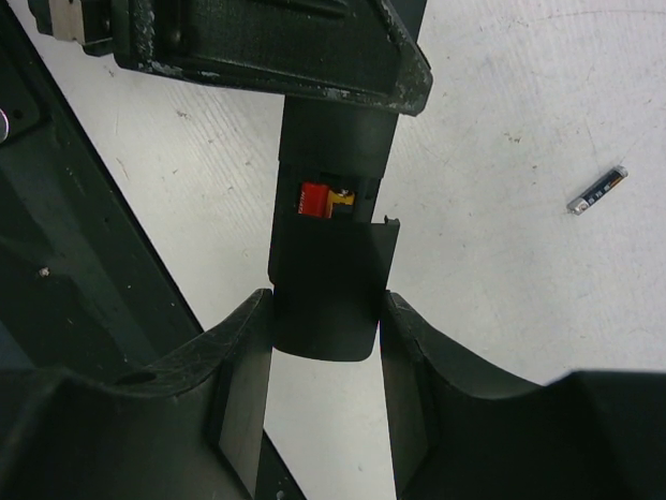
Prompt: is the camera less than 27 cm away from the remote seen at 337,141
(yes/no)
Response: Yes.

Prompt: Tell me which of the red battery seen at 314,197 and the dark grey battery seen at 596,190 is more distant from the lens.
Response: The dark grey battery.

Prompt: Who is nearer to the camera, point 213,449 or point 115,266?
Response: Point 213,449.

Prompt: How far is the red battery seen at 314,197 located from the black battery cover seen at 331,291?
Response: 3.4 cm.

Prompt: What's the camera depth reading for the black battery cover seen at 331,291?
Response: 13.9 cm.

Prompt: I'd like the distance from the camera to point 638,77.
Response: 27.8 cm.

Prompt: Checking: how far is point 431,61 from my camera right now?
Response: 27.4 cm.

